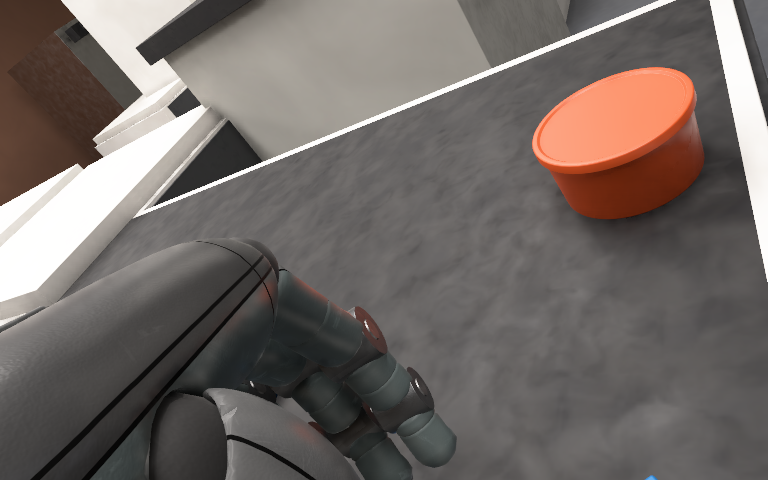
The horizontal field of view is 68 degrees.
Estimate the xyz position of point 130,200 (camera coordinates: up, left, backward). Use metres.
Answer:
(0.098, 0.632, -1.422)

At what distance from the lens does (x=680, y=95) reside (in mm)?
454

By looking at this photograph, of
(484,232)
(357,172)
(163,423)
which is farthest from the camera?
(357,172)

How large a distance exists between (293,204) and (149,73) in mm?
3334

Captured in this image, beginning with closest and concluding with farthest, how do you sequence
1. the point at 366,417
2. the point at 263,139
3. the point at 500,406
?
1. the point at 366,417
2. the point at 500,406
3. the point at 263,139

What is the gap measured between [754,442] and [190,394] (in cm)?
32.4

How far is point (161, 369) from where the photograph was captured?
0.086 metres

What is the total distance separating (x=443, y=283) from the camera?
0.553 meters

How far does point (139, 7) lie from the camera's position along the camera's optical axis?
3.415 meters

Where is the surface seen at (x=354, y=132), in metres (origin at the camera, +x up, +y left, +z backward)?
(0.189, 0.052, -1.003)

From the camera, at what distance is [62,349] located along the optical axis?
0.078 m

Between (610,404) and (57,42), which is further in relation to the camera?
(57,42)

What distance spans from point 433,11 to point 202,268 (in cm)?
129.6

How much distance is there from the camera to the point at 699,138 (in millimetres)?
471

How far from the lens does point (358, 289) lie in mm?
627

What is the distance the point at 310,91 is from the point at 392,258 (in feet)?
3.367

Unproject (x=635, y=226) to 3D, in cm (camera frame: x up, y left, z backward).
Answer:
(1.1, -20.7, -47.1)

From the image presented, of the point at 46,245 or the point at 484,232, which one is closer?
the point at 484,232

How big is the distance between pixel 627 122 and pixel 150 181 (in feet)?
4.246

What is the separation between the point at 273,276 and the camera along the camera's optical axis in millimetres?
136

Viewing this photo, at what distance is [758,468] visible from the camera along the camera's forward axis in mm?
297

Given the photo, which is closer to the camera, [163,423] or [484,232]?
[163,423]

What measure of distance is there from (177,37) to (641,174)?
54.90 inches
